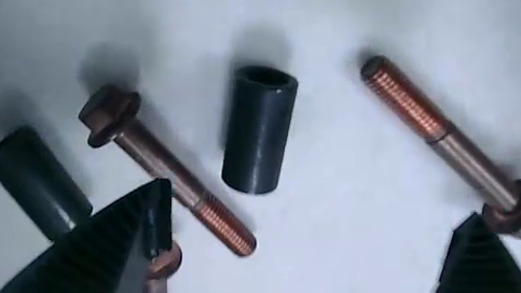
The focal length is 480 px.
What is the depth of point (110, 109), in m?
0.13
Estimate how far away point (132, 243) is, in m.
0.11
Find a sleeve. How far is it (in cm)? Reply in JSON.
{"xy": [258, 128], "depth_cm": 12.9}
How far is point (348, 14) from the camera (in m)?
0.13
